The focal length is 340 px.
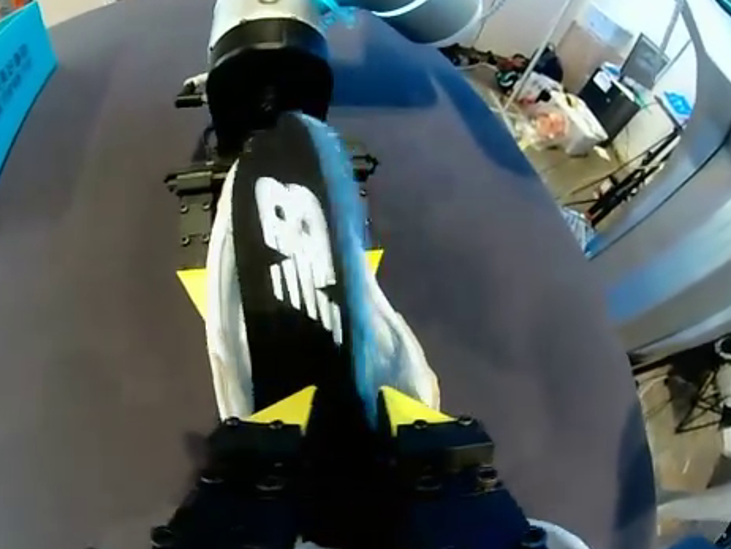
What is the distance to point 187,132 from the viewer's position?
269mm

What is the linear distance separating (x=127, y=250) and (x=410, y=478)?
0.815 ft

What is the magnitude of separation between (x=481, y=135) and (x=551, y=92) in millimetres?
2034

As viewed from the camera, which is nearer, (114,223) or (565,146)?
(114,223)

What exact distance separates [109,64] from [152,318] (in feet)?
1.33

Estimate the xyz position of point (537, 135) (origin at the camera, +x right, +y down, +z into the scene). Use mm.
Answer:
(1045, -823, 1701)

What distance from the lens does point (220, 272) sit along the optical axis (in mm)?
125

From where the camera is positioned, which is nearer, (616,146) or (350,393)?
(350,393)

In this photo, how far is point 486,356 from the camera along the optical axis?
0.24m

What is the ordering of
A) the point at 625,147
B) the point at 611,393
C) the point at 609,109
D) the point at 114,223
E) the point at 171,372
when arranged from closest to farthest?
1. the point at 171,372
2. the point at 114,223
3. the point at 611,393
4. the point at 609,109
5. the point at 625,147

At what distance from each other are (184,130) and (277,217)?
0.811 feet

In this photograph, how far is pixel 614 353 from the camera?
26.9 centimetres

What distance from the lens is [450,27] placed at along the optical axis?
24.2 cm

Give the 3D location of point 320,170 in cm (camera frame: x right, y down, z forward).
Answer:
(-1.5, -3.6, 11.0)

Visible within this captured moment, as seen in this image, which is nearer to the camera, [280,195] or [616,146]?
[280,195]

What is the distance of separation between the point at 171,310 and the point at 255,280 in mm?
135

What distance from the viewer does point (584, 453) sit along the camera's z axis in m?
0.22

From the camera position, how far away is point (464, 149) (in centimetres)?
33.7

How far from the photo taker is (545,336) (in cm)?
25.8

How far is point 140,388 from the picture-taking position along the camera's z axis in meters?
0.17

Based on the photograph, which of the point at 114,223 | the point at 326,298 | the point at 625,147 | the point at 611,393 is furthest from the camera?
the point at 625,147

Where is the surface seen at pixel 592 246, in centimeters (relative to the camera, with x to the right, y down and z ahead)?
(54.6, -6.2, 66.8)

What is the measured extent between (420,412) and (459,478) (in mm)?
31
